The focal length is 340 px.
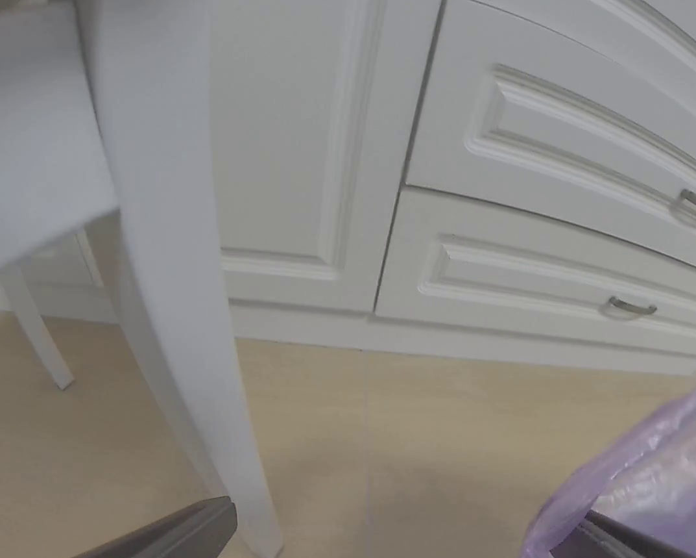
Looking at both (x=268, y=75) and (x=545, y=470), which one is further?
(x=545, y=470)

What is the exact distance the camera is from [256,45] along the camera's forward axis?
273 mm

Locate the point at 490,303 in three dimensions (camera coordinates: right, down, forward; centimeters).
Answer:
(19.2, 2.8, 42.8)

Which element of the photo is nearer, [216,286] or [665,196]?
[216,286]

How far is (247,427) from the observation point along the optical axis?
131mm

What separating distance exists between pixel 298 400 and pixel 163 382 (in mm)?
353

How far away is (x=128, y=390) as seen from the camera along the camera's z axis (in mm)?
399

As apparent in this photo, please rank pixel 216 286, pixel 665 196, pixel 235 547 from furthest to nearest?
pixel 665 196
pixel 235 547
pixel 216 286

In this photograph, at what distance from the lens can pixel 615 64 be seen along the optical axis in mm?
247

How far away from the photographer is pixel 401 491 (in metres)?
0.33

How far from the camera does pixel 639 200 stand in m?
0.32

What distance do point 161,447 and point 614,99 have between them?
2.060ft

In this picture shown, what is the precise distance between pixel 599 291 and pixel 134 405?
0.66 metres

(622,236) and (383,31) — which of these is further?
(622,236)

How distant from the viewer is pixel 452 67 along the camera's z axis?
10.83 inches

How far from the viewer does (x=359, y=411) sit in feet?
1.36

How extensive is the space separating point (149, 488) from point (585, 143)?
0.60 meters

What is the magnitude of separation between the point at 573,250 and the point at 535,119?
179 millimetres

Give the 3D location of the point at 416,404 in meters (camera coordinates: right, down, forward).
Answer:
(0.093, 0.171, 0.434)

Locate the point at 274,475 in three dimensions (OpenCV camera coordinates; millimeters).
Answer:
(-87, 216, 334)

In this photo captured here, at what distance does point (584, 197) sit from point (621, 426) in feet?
1.30

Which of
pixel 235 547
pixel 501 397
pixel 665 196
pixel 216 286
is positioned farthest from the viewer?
pixel 501 397

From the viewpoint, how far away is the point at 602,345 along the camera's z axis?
1.583 ft
